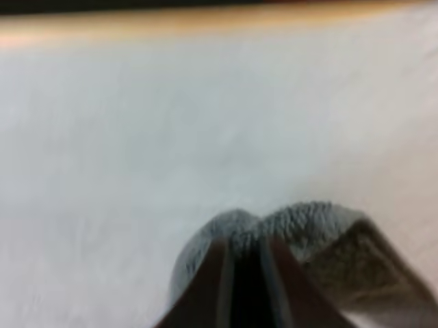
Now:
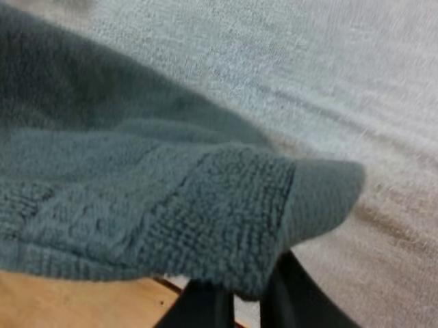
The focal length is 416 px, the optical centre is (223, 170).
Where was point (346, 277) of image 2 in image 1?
out of view
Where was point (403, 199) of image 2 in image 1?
out of view
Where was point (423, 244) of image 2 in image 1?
out of view
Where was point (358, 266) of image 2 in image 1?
out of view
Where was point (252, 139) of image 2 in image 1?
out of view
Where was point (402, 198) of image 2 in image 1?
out of view
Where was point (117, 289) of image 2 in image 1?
out of view
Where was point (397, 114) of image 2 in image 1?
out of view
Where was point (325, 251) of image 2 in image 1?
out of view
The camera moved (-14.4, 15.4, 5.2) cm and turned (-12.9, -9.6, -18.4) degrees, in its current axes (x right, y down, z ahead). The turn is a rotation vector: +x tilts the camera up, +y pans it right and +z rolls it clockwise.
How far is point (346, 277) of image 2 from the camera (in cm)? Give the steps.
In image 1: out of view, so can't triangulate
Depth ≈ 37.7 cm
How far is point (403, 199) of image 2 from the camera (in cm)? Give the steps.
In image 1: out of view, so can't triangulate
Depth ≈ 37.4 cm
